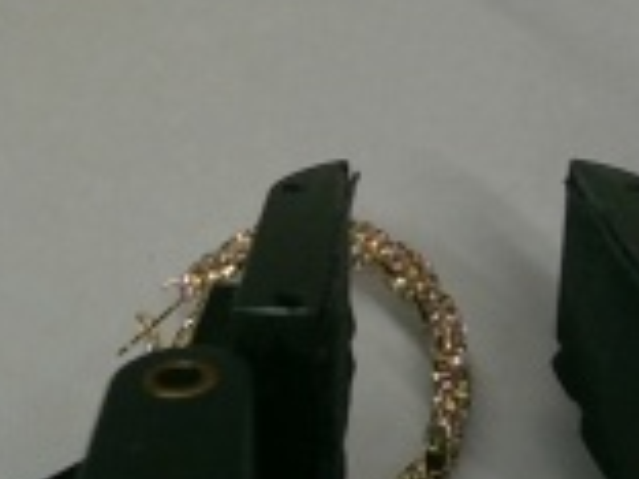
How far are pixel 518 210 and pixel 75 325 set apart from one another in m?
0.068

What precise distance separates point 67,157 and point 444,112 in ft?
0.209

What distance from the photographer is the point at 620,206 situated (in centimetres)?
8.6

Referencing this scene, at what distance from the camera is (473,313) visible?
123 millimetres

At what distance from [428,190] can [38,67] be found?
0.078 metres

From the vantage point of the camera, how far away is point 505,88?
13.9 cm

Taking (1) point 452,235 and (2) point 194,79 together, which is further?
(2) point 194,79

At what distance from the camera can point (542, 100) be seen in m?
0.136

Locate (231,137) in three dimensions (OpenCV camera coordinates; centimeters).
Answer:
(-1.4, -1.7, 14.7)

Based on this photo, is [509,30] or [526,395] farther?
[509,30]

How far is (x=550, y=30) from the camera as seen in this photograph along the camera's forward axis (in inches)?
5.60

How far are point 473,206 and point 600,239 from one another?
0.047 meters

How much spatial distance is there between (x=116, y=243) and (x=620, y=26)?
8.8 centimetres

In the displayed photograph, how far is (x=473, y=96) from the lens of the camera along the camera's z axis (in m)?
0.140

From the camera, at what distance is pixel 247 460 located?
0.204ft

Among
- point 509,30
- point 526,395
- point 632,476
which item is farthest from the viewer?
point 509,30

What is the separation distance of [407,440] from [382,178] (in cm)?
4.0

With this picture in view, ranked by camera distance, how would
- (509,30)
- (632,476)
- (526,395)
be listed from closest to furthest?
(632,476), (526,395), (509,30)

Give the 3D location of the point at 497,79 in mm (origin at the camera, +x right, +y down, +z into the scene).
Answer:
(29, -26, 140)

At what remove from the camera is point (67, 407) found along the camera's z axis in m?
0.130

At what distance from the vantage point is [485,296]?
124 mm

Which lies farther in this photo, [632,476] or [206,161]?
[206,161]

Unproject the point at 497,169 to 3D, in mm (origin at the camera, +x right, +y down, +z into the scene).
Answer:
(27, -11, 133)
